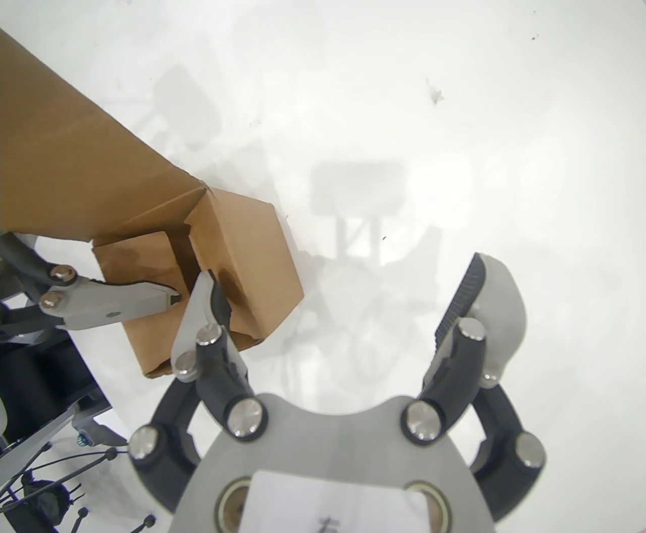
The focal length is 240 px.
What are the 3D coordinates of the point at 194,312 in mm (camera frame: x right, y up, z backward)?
(-52, -23, -92)

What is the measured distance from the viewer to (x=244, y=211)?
0.145 m

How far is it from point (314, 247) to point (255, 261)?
58 mm

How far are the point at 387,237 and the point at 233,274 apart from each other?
110 millimetres

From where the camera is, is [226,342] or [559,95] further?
[559,95]

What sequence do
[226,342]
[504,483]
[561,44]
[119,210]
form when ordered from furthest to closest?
[561,44] → [119,210] → [226,342] → [504,483]

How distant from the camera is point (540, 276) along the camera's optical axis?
0.165m

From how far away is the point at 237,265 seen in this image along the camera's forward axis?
122 millimetres

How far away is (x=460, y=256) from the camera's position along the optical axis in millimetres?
172

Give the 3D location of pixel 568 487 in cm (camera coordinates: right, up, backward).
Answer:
(21.0, -20.6, -18.1)

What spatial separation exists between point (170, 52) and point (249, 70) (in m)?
0.075

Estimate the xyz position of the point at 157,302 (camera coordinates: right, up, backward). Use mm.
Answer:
(-85, -24, -116)

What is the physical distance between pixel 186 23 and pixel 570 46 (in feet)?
0.928

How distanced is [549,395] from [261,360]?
0.230m

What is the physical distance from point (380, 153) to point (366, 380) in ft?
0.575

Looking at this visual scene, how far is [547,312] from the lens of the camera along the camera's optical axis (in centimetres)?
16.8

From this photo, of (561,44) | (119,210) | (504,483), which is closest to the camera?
(504,483)

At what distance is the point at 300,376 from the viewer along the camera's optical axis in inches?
7.92

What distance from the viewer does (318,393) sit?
20.1 cm

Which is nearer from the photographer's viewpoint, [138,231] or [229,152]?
[138,231]

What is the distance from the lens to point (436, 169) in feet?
0.546

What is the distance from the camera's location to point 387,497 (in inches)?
1.71

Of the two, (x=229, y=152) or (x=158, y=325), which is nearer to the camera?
(x=158, y=325)
